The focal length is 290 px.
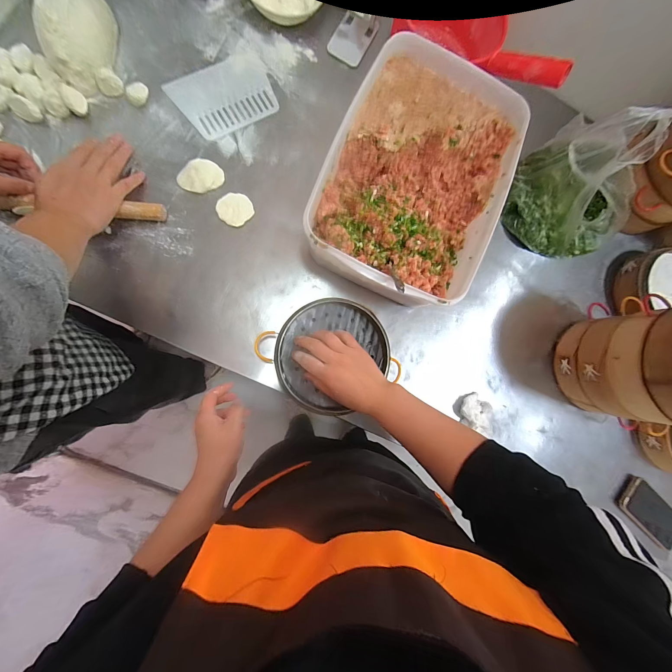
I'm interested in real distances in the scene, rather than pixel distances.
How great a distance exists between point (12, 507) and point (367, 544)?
1015mm

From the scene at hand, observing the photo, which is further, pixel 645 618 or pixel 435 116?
pixel 435 116

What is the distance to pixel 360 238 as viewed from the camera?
1.499 feet

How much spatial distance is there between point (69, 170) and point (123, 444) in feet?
3.23

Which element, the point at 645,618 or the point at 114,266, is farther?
the point at 114,266

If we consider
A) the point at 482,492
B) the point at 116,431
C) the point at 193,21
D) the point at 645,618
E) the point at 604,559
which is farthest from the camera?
the point at 116,431

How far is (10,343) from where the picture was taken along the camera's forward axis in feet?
0.80

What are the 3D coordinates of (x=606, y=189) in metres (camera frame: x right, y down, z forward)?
(0.467, -0.253, 0.504)

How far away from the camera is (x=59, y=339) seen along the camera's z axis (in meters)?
0.39

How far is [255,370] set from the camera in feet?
1.52

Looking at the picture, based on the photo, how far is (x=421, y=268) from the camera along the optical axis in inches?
17.90

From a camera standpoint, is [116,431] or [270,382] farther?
[116,431]

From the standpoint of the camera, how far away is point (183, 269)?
1.529 feet

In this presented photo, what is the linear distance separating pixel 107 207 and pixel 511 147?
620mm

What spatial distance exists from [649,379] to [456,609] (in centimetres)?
45.1

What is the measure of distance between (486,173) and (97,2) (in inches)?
25.81

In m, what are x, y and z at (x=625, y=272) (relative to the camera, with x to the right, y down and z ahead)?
(0.567, -0.124, 0.573)

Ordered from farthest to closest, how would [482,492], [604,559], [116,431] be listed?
[116,431]
[482,492]
[604,559]

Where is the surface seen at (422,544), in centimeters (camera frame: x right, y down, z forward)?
(6.3, 15.0, 21.1)

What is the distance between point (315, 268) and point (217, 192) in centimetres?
20.2

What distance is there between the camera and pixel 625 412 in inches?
18.36

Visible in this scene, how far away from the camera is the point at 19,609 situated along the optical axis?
568 millimetres

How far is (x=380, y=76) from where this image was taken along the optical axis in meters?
0.46
